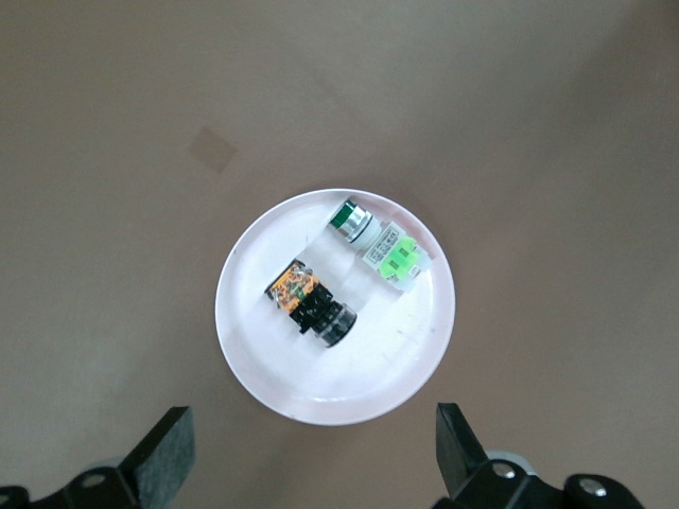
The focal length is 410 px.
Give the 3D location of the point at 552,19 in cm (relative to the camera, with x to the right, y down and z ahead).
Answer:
(17.1, -19.6, 33.2)

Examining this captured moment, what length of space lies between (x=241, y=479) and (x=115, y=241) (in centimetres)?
21.5

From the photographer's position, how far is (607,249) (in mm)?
362

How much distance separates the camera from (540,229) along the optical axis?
1.150 feet

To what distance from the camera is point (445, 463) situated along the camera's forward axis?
13.5 cm

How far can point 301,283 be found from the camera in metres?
0.297

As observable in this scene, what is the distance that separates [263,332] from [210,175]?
0.417ft

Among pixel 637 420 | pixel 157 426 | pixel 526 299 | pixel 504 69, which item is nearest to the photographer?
pixel 157 426

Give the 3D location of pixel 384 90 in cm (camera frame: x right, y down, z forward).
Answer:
(3.2, -13.1, 31.9)

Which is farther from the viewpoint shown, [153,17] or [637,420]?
[637,420]

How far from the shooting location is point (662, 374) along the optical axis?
1.261ft

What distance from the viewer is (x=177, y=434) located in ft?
0.450

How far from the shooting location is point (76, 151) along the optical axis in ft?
0.957

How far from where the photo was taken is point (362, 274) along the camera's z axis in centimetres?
33.2

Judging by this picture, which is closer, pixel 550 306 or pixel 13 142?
pixel 13 142

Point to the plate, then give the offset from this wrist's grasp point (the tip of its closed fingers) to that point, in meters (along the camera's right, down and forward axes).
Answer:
[255, 367], offset (-0.059, 0.023, 0.159)

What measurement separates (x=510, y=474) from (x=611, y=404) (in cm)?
35.8

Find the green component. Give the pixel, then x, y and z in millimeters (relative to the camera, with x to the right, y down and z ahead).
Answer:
(379, 242), at (27, -12, 301)

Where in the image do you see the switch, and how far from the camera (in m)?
(307, 302), 0.298 m

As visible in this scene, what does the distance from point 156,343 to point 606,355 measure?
390 mm
